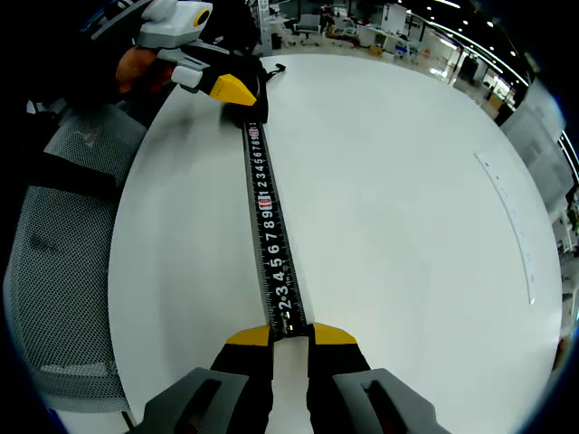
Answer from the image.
The tape measure near (278,279) is approximately two centimetres in width.
